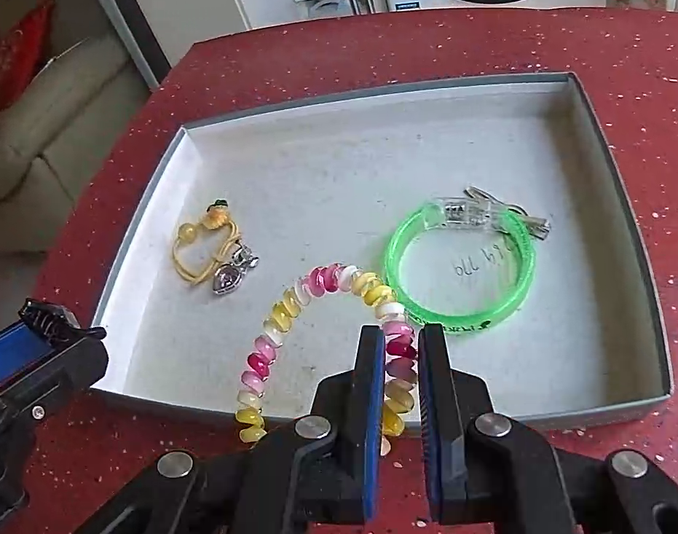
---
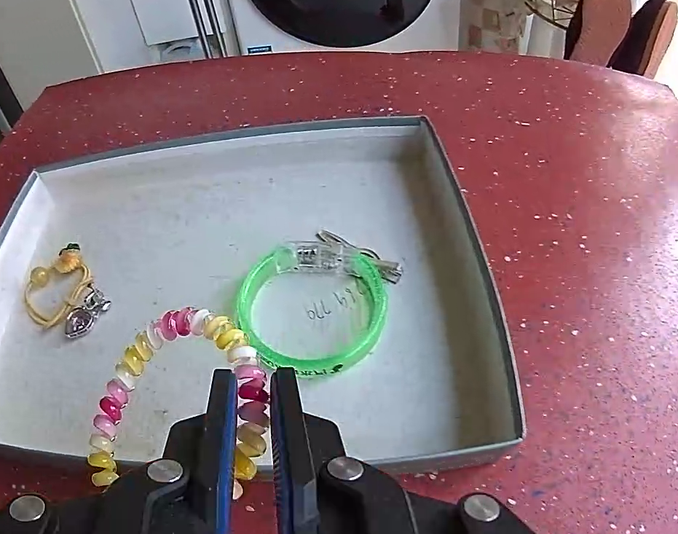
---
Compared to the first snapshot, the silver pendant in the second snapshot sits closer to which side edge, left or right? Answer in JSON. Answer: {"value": "left"}
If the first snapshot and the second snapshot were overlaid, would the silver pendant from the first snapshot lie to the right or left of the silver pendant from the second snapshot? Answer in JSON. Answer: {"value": "right"}
